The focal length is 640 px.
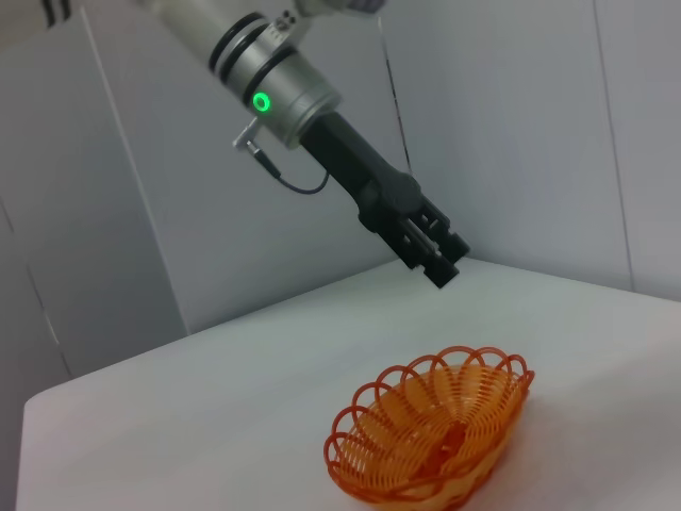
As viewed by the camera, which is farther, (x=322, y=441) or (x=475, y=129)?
(x=475, y=129)

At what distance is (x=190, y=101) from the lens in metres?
0.853

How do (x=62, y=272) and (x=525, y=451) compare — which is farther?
(x=62, y=272)

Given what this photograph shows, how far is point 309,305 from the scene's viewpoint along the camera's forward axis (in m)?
0.887

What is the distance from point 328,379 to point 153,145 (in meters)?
0.415

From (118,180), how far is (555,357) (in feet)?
2.918

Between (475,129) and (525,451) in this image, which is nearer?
(525,451)

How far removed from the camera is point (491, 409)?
0.457 meters

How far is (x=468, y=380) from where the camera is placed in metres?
0.497

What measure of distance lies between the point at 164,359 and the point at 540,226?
489 mm

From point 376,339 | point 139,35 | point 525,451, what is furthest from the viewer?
point 139,35

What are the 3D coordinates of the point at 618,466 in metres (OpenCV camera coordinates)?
(0.167, 0.129, 0.400)

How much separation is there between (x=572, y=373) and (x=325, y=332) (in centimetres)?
31.5

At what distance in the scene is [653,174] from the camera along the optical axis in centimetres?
60.3

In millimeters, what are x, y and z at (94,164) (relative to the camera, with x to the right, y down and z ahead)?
(-452, -166, 1160)

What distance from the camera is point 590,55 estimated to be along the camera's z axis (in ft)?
2.056

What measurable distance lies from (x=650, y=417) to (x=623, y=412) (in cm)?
1.9

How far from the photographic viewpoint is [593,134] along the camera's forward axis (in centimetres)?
65.4

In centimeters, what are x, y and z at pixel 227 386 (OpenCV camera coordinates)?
(-12.5, 13.5, 67.3)

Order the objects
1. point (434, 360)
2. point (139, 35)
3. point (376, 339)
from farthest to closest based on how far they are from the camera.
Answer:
point (139, 35)
point (376, 339)
point (434, 360)

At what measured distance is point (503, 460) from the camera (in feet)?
1.424

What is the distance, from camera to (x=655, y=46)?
1.837 ft

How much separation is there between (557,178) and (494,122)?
113 mm
